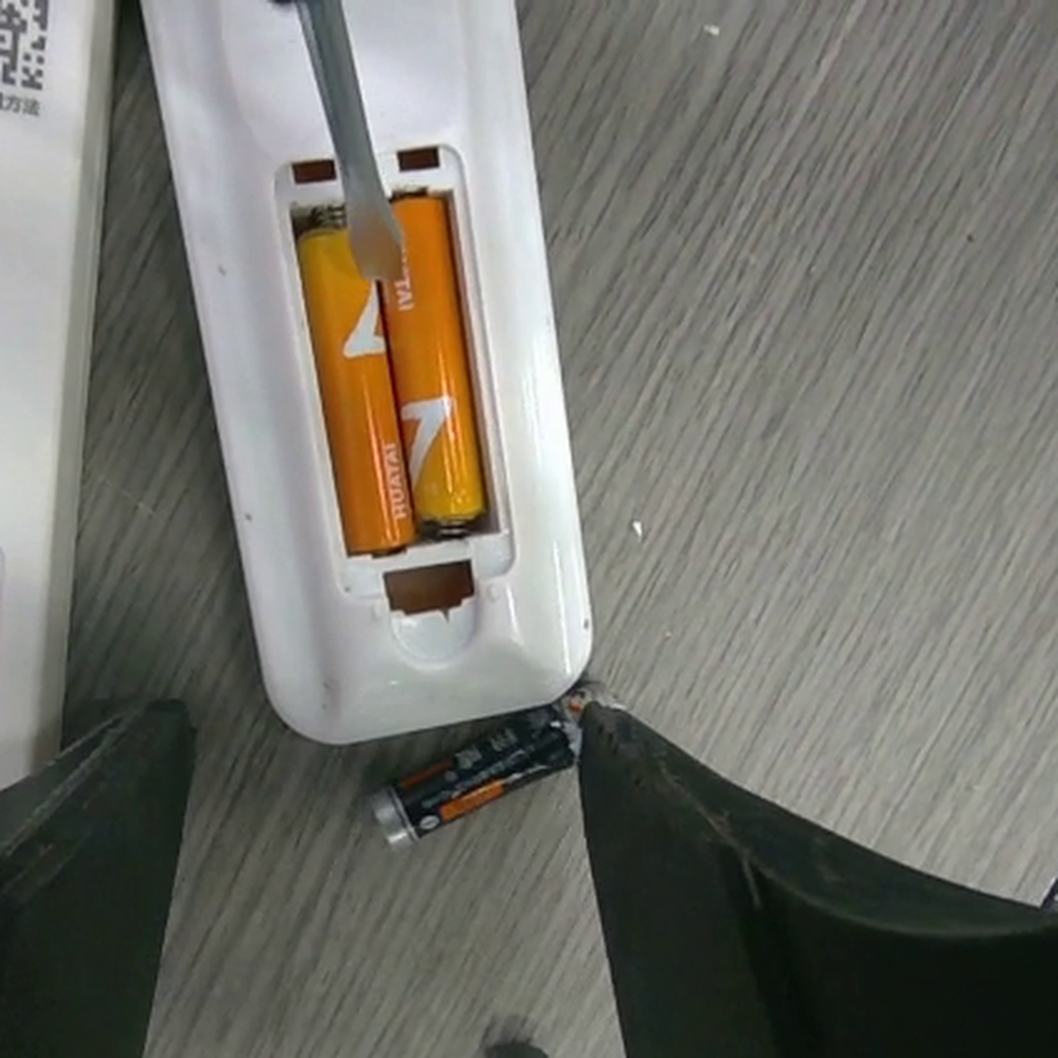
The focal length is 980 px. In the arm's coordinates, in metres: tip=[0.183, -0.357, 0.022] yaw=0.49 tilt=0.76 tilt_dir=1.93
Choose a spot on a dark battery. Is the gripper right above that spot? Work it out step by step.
Dark battery: pixel (472, 772)
Spot straight below the gripper: (382, 724)
Gap right in the image ≈ 0.015 m
Gap up in the image ≈ -0.009 m
Image right, in the arm's axes = (cos(yaw), sin(yaw)) = (cos(0.49), sin(0.49)) = (0.882, 0.471)
Image up, in the arm's axes = (-sin(yaw), cos(yaw)) = (-0.471, 0.882)
Move = gap right × image right + gap up × image up = 0.015 × (0.882, 0.471) + (-0.009) × (-0.471, 0.882) = (0.017, -0.001) m
Goal = tip + move = (0.183, -0.357) + (0.017, -0.001) = (0.200, -0.358) m
Distance to move = √(0.017² + (-0.001)²) = 0.017 m
Lined up (within 0.02 m)? 0.017 < 0.02, so yes
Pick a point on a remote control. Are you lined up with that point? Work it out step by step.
Remote control: pixel (203, 300)
Spot straight below the gripper: (382, 724)
Gap right in the image ≈ -0.024 m
Gap up in the image ≈ 0.061 m
Image right, in the arm's axes = (cos(yaw), sin(yaw)) = (cos(0.49), sin(0.49)) = (0.882, 0.471)
Image up, in the arm's axes = (-sin(yaw), cos(yaw)) = (-0.471, 0.882)
Move = gap right × image right + gap up × image up = -0.024 × (0.882, 0.471) + 0.061 × (-0.471, 0.882) = (-0.050, 0.042) m
Goal = tip + move = (0.183, -0.357) + (-0.050, 0.042) = (0.133, -0.315) m
Distance to move = √((-0.050)² + 0.042²) = 0.065 m
Lined up (within 0.02 m)? 0.065 ≥ 0.02, so no
